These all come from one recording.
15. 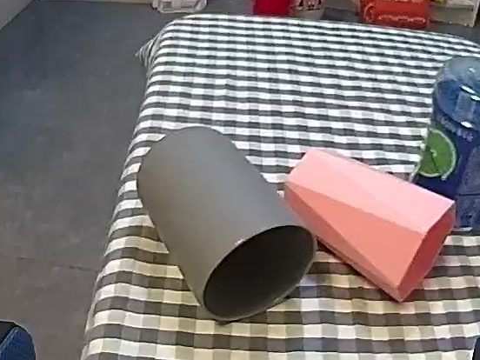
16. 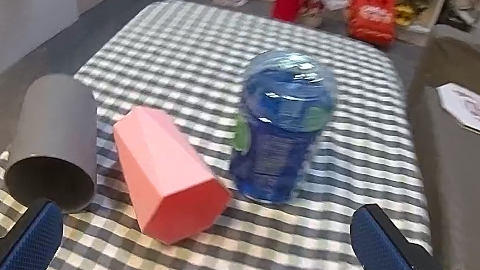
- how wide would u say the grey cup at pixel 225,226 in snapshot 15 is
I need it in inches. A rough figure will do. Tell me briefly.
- My estimate is 3 in.
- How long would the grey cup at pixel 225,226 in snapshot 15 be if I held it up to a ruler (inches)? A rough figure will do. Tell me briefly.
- About 5 in, I think.
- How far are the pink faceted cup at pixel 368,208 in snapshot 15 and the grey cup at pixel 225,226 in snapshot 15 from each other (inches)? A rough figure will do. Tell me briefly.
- 3 in
